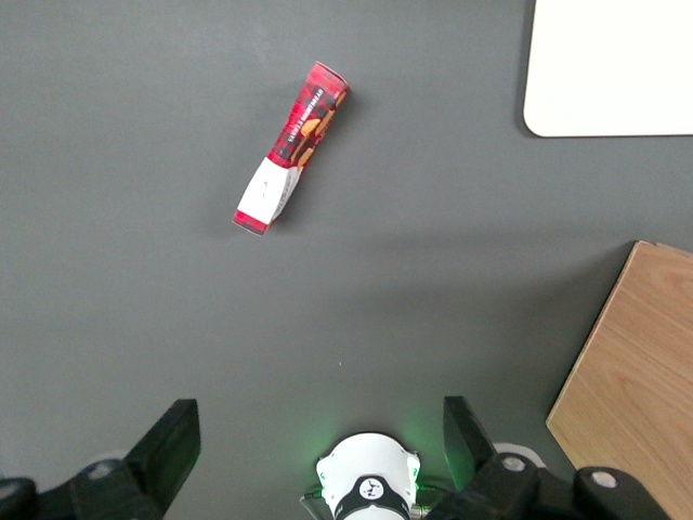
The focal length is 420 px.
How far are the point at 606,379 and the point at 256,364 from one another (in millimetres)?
543

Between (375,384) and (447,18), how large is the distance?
0.553m

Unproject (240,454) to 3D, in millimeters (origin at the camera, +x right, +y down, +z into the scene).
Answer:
(-198, 344, 761)

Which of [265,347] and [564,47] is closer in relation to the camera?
[564,47]

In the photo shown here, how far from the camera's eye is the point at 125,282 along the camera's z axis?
2.124ft

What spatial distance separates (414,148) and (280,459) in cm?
59.0

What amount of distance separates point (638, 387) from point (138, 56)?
0.792m

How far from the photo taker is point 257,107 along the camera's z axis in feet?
1.859

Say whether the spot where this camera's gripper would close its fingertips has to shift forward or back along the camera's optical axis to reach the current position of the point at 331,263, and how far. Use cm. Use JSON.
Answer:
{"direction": "forward", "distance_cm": 47.8}

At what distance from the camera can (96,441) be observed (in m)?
0.748

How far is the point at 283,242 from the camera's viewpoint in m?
0.630

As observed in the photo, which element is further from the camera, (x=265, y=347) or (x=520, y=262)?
(x=265, y=347)

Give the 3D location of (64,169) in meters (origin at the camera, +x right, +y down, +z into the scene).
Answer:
(-0.403, -0.136, 0.589)

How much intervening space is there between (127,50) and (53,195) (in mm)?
233

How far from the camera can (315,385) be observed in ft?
2.340

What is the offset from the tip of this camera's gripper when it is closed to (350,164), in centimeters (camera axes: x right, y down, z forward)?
(1.3, -19.6, 43.0)

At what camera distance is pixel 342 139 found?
22.92 inches

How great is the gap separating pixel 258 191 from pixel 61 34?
0.331 m

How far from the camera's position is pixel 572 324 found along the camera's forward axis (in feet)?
2.240

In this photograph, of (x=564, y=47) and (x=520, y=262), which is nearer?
(x=564, y=47)

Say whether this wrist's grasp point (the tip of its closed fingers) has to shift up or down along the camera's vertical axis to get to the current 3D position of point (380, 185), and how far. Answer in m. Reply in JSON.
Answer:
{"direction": "up", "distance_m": 0.167}

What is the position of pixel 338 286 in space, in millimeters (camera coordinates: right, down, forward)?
(-17, 32, 654)

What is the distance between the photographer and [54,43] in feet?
1.765

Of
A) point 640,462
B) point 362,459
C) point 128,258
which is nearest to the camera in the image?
point 640,462

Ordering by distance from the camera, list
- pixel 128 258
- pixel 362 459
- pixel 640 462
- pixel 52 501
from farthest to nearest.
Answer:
pixel 362 459, pixel 128 258, pixel 640 462, pixel 52 501

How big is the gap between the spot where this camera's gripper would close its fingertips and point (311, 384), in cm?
57.1

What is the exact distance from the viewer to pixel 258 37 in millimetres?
538
